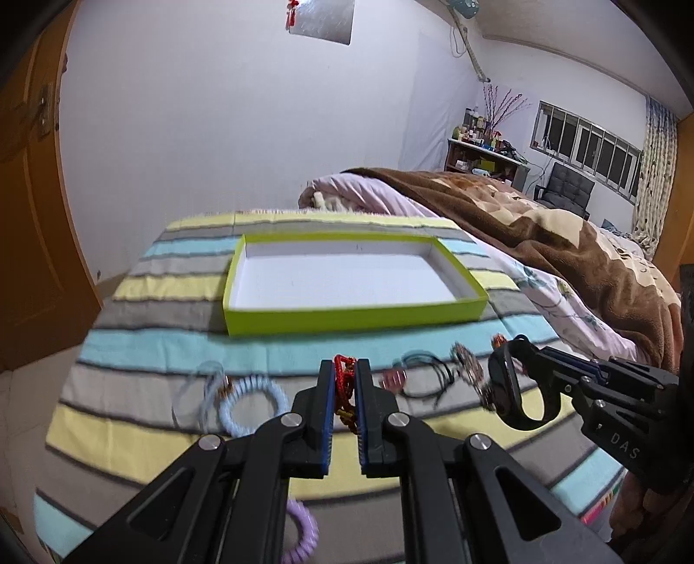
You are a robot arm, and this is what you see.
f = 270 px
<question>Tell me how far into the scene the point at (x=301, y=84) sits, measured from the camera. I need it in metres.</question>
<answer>1.034 metres</answer>
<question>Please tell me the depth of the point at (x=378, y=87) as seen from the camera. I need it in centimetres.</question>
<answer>129.5 centimetres</answer>
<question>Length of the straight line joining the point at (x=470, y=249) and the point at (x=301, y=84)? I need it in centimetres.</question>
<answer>125.8 centimetres</answer>
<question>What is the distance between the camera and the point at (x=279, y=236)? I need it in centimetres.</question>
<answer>33.7 centimetres</answer>
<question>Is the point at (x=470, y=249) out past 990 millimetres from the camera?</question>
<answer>no</answer>
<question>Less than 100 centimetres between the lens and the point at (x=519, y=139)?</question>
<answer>no</answer>
